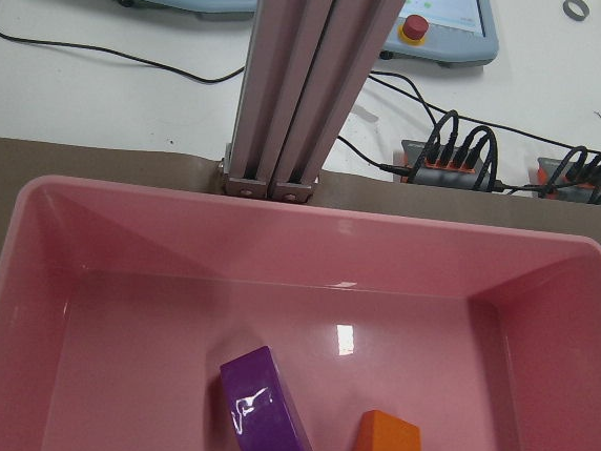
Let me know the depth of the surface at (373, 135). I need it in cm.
55.8 cm
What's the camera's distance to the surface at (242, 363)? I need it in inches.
11.2 in
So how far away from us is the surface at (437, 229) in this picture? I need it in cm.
27.3 cm
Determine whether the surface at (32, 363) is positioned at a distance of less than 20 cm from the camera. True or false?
false
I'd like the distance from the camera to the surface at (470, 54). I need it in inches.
23.9 in
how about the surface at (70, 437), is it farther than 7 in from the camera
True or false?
true
